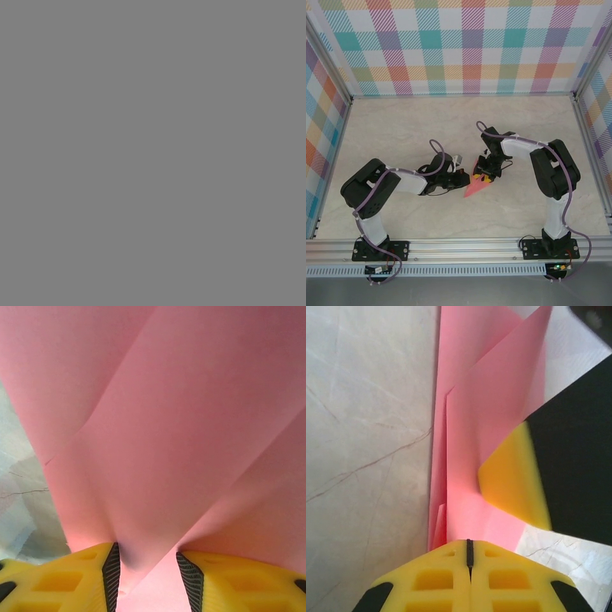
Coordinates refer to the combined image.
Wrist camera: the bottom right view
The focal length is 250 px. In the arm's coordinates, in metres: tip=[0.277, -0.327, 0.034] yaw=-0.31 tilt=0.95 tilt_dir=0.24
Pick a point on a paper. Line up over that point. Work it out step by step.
Paper: at (472, 433)
Spot straight below the gripper: (442, 545)
Error right in the picture ≈ 0.016 m
Error up in the picture ≈ 0.047 m
Picture right, in the arm's axes = (cos(yaw), sin(yaw)) = (cos(-0.31), sin(-0.31)) = (0.952, -0.305)
Picture up, in the arm's axes = (-sin(yaw), cos(yaw)) = (0.305, 0.952)
Move = error right * picture right + error up * picture up = 0.016 * (0.952, -0.305) + 0.047 * (0.305, 0.952) = (0.030, 0.040) m
New position = tip + move = (0.277, -0.327) + (0.030, 0.040) = (0.307, -0.287) m
Length of the move = sqrt(0.030^2 + 0.040^2) = 0.050 m
Already lined up (within 0.02 m)? 0.050 >= 0.02, so no
